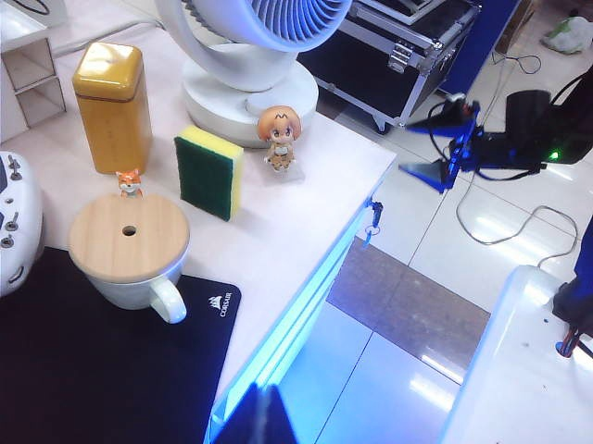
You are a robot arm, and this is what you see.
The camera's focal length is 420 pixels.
<question>camera distance: the spot at [522, 309] less than the spot at [554, 242]? (yes/no)</question>
<answer>Yes</answer>
<question>Please report how much more distance separates the camera from the spot at [344, 395] than from the spot at [271, 203]. Round it.</question>
<answer>23 inches</answer>
<question>What is the distance between the camera and the spot at [507, 397]? Round it.</question>
<answer>18 inches</answer>
<question>Let me know the depth of the spot at [181, 223]. Round it.</question>
<answer>16 inches</answer>
<question>Find the distance between the spot at [21, 269] and the camera. Round it.</question>
<answer>16 inches</answer>
